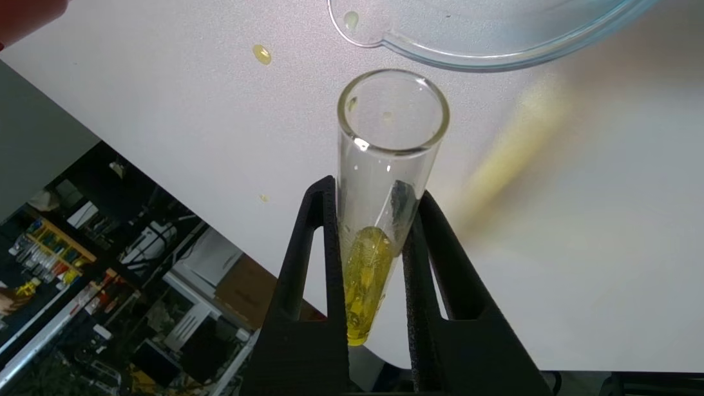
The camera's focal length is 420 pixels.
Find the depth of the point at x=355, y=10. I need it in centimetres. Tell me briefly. It's 11.5 cm away.
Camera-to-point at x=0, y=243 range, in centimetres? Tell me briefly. I'd say 185.5 cm.
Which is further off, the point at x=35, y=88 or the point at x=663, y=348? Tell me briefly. The point at x=35, y=88, it's more distant.
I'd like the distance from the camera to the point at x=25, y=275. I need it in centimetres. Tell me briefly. Maybe 190.2 cm.
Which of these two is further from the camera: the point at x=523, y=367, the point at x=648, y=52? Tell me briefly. The point at x=648, y=52, it's more distant.
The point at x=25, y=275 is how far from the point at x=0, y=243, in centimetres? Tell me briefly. approx 18.4 cm
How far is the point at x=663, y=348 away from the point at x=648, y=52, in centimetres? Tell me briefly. I get 15.6 cm.
